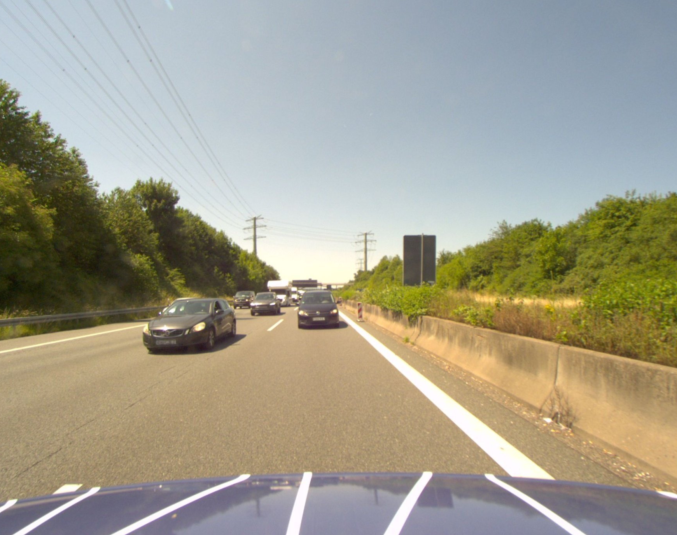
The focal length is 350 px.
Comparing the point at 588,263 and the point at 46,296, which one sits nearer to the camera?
the point at 46,296

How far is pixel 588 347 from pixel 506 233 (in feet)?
189

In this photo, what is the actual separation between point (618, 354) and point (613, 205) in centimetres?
4235

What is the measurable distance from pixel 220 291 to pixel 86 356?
170 feet

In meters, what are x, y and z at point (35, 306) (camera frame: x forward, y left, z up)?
(19.57, 18.29, -2.30)

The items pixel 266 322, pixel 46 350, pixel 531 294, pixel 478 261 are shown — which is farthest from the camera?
pixel 478 261

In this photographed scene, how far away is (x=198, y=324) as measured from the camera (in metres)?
9.32

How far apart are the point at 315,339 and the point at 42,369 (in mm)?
7695

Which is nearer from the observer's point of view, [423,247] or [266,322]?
[423,247]

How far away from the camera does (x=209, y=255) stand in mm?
67779

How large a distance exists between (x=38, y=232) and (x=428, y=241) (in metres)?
20.9

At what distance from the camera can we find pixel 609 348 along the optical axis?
400 cm

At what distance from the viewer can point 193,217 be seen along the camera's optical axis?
67.3 metres

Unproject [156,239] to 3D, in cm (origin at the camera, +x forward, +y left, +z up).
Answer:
(4590, 2465, 370)

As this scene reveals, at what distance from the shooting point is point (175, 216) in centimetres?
4960

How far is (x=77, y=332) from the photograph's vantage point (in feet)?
52.3

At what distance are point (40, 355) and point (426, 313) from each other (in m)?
11.5

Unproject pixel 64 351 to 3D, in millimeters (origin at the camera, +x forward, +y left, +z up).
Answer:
(10361, 8766, -2658)

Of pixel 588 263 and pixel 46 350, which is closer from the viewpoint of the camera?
pixel 46 350

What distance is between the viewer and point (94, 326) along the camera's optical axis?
18.4m

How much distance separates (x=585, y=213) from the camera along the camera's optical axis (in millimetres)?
50255

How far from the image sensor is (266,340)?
40.1ft

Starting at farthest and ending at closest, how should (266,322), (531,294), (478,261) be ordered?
1. (478,261)
2. (531,294)
3. (266,322)
